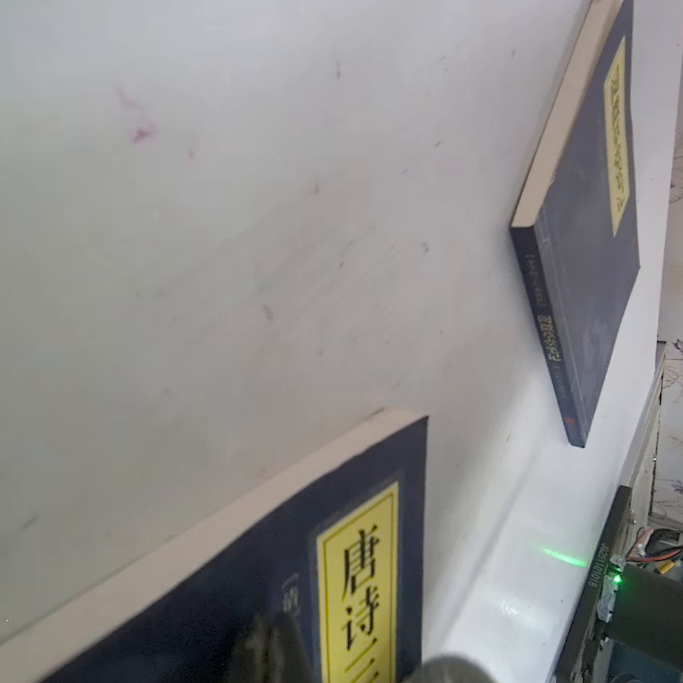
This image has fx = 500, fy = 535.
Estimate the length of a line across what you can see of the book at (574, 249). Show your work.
Actual size ≈ 19.4 cm
Opposite edges: (570, 55), (579, 446)
Apparent size = √((579 - 570)² + (446 - 55)²) = 391 px
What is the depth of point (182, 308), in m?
0.080
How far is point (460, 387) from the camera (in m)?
0.168
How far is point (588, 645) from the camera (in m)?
0.402
